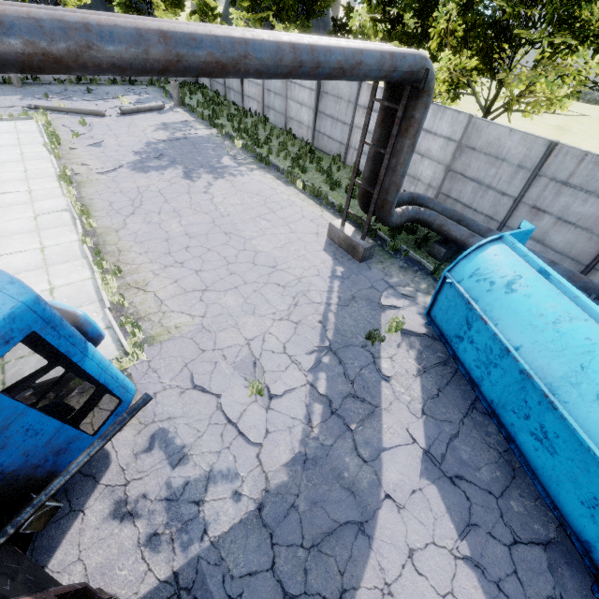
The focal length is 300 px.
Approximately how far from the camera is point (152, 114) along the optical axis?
62.6ft

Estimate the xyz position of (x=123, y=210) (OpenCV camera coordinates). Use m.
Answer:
(-6.23, -3.15, 10.57)

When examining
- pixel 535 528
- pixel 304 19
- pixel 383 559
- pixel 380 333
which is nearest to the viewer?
pixel 383 559

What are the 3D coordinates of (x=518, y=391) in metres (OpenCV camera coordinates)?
(3.68, 1.55, 5.04)

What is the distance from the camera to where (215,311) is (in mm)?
7613

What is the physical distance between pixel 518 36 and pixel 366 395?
13.9 meters

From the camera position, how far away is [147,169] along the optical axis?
518 inches

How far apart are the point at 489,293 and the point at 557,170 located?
6909mm

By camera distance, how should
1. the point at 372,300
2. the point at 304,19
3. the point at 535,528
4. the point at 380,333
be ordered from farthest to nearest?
the point at 304,19 > the point at 372,300 > the point at 380,333 > the point at 535,528

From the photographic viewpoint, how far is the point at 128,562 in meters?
4.11

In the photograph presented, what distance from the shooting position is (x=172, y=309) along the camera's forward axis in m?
7.50

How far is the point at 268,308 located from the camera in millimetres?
7887

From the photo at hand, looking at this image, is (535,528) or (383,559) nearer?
(383,559)

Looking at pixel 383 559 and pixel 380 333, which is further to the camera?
pixel 380 333

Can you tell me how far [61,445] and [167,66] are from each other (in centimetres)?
532

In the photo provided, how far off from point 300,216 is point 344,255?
2800 mm

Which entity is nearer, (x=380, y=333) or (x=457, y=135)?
(x=380, y=333)

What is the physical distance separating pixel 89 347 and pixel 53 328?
684 mm

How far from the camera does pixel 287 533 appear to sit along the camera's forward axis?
4535 mm

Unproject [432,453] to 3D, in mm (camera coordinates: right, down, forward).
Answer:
(2463, 2843, 5531)

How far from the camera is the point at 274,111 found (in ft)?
65.1

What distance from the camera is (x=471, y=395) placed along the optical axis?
6.61 meters

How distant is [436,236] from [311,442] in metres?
9.52
